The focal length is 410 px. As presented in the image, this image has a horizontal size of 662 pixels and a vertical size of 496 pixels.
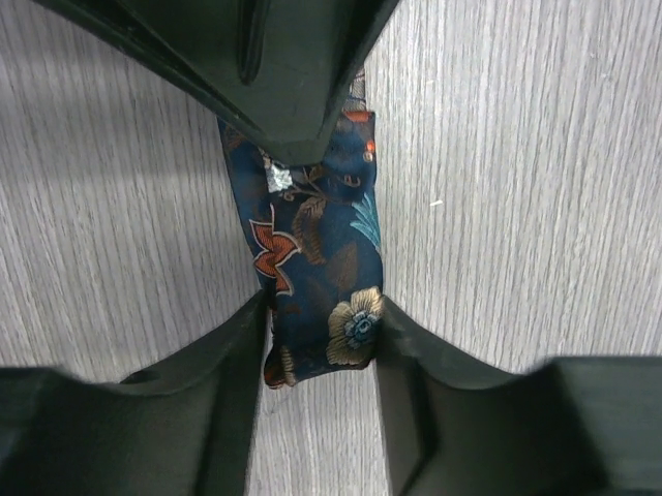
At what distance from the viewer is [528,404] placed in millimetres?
41

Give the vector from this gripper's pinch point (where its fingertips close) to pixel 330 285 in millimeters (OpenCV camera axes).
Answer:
(3, -8, -36)

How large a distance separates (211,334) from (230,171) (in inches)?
1.99

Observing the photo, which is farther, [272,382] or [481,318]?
[481,318]

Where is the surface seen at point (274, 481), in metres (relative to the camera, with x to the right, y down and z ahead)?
(-0.026, 0.104, 0.182)

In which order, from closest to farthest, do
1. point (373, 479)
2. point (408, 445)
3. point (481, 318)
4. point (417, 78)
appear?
point (408, 445) < point (417, 78) < point (481, 318) < point (373, 479)

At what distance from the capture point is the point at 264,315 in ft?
0.41

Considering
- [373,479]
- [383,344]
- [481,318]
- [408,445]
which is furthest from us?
[373,479]

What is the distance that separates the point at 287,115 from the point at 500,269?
0.11m

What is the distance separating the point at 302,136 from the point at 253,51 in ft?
0.09

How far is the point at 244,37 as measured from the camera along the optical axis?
0.07 metres

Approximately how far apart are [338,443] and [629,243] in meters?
0.14

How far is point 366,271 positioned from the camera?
0.11 m

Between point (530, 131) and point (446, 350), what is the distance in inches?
3.61

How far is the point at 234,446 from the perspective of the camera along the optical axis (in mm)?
80

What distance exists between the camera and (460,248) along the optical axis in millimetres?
152

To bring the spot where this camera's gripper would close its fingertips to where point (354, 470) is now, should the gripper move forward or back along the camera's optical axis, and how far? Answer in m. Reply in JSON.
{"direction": "forward", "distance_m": 0.034}

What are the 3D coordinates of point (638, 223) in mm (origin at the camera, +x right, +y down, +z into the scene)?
(117, -10, 154)

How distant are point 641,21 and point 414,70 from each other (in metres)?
0.08

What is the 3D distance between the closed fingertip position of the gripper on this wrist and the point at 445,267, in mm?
48

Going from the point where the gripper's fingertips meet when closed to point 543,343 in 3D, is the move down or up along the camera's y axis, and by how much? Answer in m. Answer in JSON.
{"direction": "down", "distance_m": 0.021}

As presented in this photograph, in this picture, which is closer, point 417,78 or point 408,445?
point 408,445

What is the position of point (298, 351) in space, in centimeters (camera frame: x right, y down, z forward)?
(-1.0, 2.9, 11.7)

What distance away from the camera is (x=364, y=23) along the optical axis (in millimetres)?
77

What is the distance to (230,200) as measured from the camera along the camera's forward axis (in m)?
0.14

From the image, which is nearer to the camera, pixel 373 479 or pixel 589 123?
pixel 589 123

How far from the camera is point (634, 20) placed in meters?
0.13
